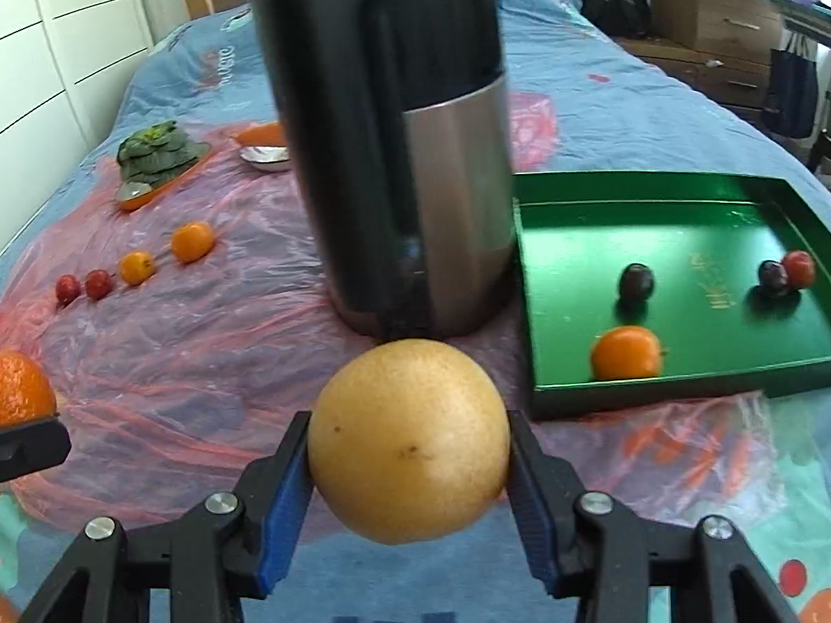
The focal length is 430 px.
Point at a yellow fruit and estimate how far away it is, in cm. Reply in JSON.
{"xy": [409, 440], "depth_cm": 8.7}
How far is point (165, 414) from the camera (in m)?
0.260
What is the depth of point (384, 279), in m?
0.173
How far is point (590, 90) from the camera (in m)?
0.586
